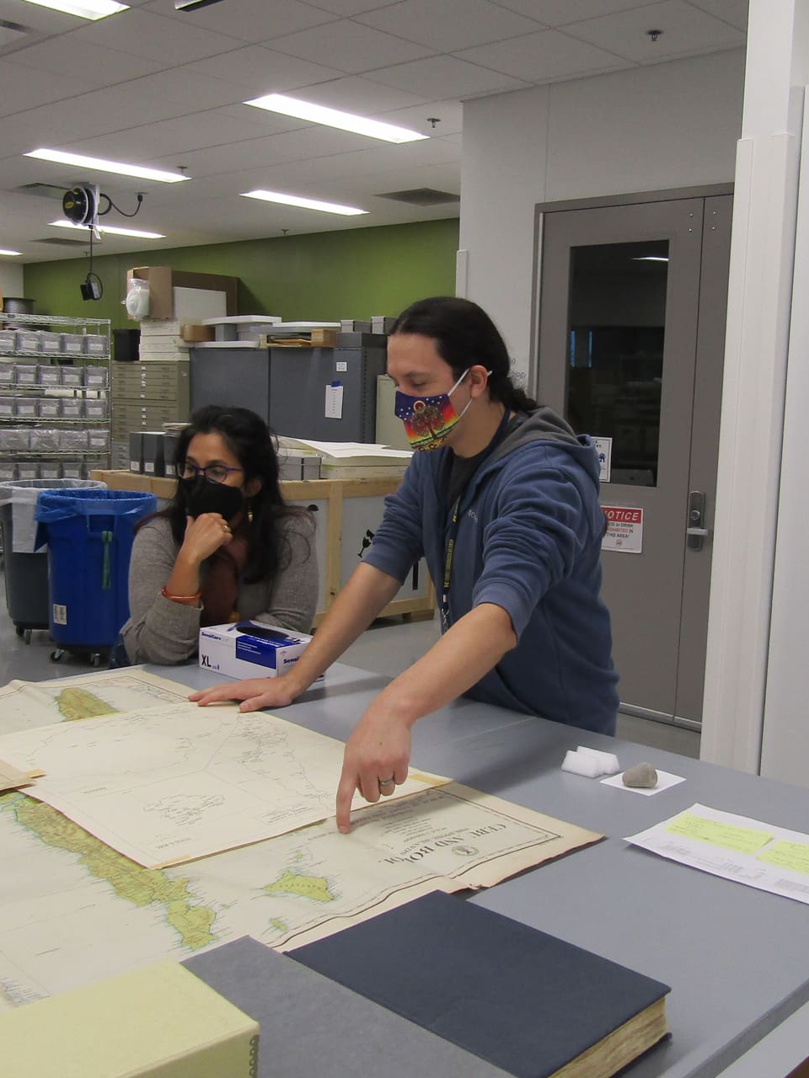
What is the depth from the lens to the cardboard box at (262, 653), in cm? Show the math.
Edge pixels: (198, 638), (311, 638)
Actual size across the view ≈ 20.9 cm
Apparent size = 311 − 198 = 113 px
Focal length ≈ 1050 px
Distance = focal length × actual size / apparent size = 1050 × 20.9 / 113 = 194.2 cm
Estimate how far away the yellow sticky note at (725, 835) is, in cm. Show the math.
Edge pixels: (670, 821), (765, 845)
Actual size across the view ≈ 12.2 cm
Apparent size = √((765 − 670)² + (845 − 821)²) = 98 px
Distance = focal length × actual size / apparent size = 1050 × 12.2 / 98 = 130.7 cm
